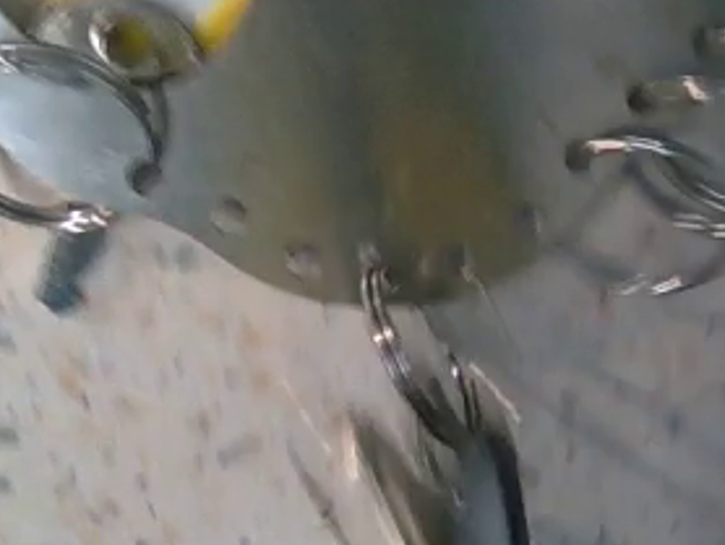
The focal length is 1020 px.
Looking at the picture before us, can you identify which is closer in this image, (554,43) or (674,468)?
(554,43)

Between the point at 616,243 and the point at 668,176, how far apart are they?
0.035ft

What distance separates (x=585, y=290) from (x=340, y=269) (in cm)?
3.2

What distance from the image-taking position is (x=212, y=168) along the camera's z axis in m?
0.122

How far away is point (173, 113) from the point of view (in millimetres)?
120

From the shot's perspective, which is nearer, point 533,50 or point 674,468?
point 533,50

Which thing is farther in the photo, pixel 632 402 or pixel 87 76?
pixel 632 402

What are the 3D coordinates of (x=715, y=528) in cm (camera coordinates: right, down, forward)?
(5.3, 3.8, 14.7)

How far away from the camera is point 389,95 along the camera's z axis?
0.120 metres

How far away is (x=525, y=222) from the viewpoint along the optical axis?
5.01 inches

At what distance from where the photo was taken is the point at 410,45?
0.118 metres

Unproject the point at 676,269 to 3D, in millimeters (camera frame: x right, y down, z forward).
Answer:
(41, 0, 131)

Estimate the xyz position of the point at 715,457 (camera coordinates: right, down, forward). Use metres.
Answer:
(0.051, 0.027, 0.142)

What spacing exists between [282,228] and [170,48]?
0.080ft

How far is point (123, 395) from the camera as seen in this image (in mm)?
132

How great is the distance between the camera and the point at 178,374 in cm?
13.2

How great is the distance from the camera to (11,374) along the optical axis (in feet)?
0.427

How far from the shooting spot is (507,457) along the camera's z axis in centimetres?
14.0

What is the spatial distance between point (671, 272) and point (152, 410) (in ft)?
0.228

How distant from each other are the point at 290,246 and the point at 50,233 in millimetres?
28
